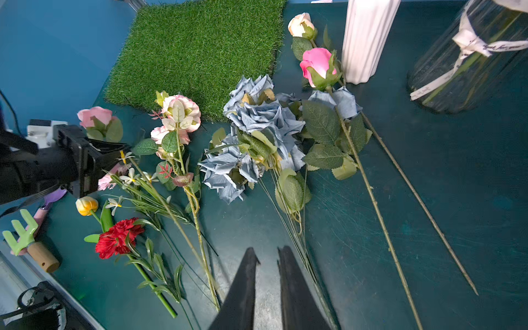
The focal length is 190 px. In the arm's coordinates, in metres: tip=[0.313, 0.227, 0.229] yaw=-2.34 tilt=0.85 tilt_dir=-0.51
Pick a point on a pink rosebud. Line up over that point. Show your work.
Pink rosebud: pixel (316, 57)
Going straight down, the gripper lands at: (302, 241)
Gap right in the image ≈ 0.043 m
Gap up in the image ≈ 0.233 m
Image right, in the arm's axes = (cos(yaw), sin(yaw)) = (cos(-2.34), sin(-2.34)) = (-0.696, -0.718)
Image up, in the arm's axes = (-sin(yaw), cos(yaw)) = (0.718, -0.696)
Move = gap right × image right + gap up × image up = 0.043 × (-0.696, -0.718) + 0.233 × (0.718, -0.696) = (0.137, -0.193) m
New position = tip + move = (0.313, 0.227) + (0.137, -0.193) = (0.450, 0.034) m
Length of the move = √(0.137² + (-0.193)²) = 0.237 m
Lined up before the move (within 0.02 m)? 0.237 ≥ 0.02, so no
